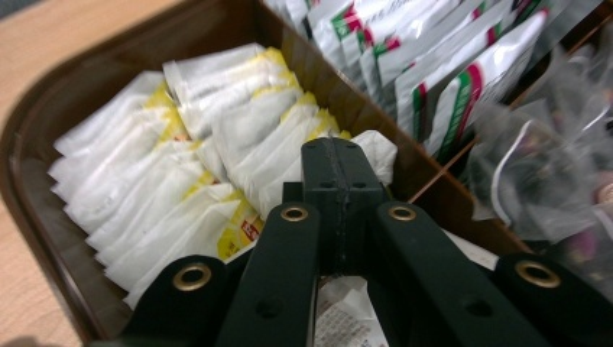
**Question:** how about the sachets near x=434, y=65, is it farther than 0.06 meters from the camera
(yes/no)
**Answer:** Yes.

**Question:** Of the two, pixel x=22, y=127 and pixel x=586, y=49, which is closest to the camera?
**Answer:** Pixel x=22, y=127.

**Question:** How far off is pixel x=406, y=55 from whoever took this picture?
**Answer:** 0.128 meters.

